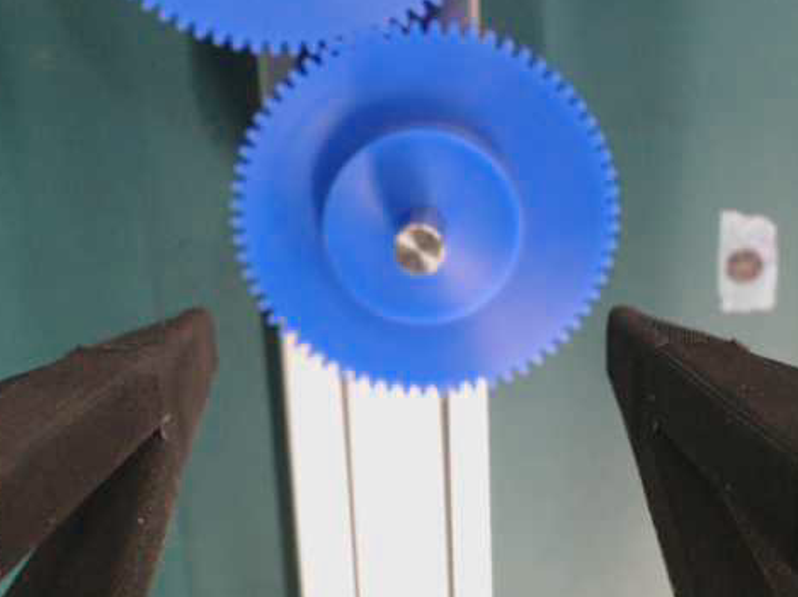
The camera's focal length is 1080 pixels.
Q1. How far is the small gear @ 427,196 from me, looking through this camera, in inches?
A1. 10.6

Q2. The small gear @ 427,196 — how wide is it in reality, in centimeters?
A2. 10.0

